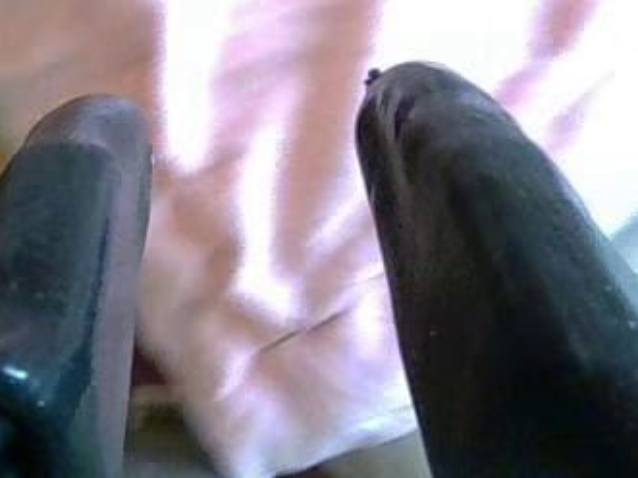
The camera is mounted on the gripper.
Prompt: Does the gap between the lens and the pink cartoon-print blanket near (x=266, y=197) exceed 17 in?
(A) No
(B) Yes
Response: (A) No

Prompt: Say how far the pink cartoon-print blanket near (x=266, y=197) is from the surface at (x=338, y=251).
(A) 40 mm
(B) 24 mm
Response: (B) 24 mm

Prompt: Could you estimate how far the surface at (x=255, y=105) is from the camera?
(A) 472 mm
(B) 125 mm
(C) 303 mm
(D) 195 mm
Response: (D) 195 mm

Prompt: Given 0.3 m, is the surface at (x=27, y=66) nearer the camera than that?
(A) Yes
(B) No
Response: (A) Yes

